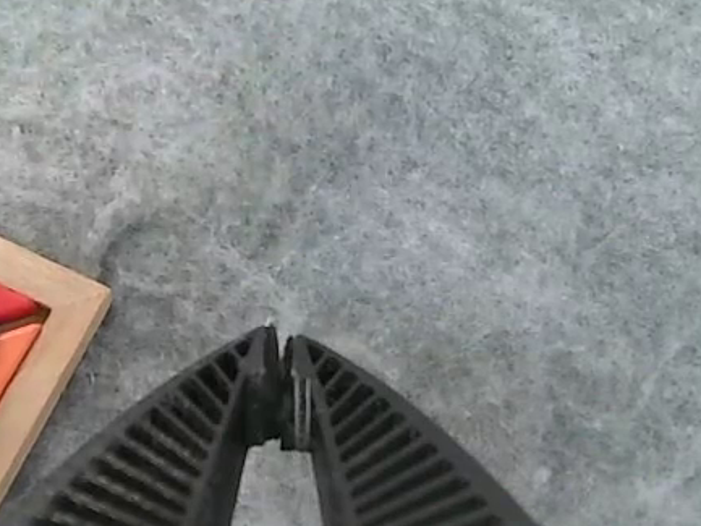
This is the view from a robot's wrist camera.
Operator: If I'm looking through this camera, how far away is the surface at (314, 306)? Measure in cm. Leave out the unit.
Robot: 19.1
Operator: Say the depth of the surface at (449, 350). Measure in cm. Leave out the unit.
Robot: 19.5
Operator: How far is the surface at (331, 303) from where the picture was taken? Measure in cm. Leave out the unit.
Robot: 19.2
